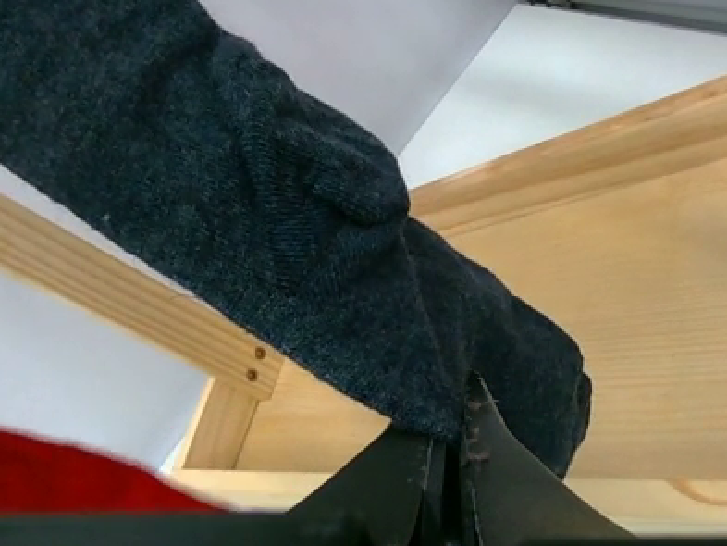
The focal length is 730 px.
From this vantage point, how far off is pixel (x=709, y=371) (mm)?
about 340mm
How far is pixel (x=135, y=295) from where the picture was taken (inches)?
about 22.8in
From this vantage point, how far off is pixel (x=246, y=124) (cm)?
about 10.1cm
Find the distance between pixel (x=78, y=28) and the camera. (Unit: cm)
about 9.9cm
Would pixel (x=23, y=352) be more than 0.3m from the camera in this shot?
yes
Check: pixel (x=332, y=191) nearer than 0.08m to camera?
no
